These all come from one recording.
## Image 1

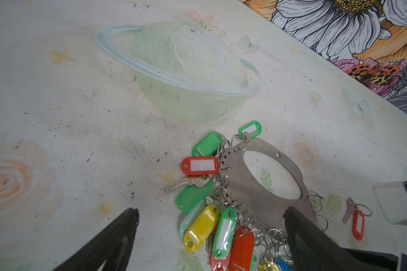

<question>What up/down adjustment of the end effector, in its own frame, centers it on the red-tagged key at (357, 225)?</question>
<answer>In the gripper frame, the vertical correction needed to align with the red-tagged key at (357, 225) is 0.169 m down.</answer>
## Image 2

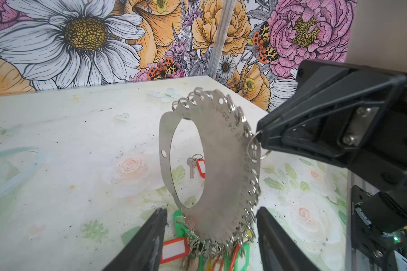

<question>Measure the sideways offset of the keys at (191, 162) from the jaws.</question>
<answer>The lateral offset of the keys at (191, 162) from the gripper fingertips is 0.041 m to the left.</answer>
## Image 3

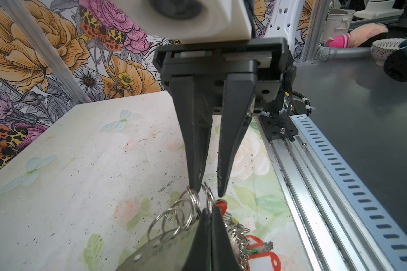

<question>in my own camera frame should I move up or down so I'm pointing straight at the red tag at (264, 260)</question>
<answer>Going by the hand-eye camera, the hand must shift toward the red tag at (264, 260) down.</answer>
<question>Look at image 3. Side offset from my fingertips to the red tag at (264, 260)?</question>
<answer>Measured sideways from the fingers, the position of the red tag at (264, 260) is 0.070 m to the right.</answer>
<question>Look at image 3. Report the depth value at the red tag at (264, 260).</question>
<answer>The distance between the lens and the red tag at (264, 260) is 0.199 m.</answer>
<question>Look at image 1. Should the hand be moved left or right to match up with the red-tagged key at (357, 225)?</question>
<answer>To center on the red-tagged key at (357, 225), the arm must translate right.</answer>
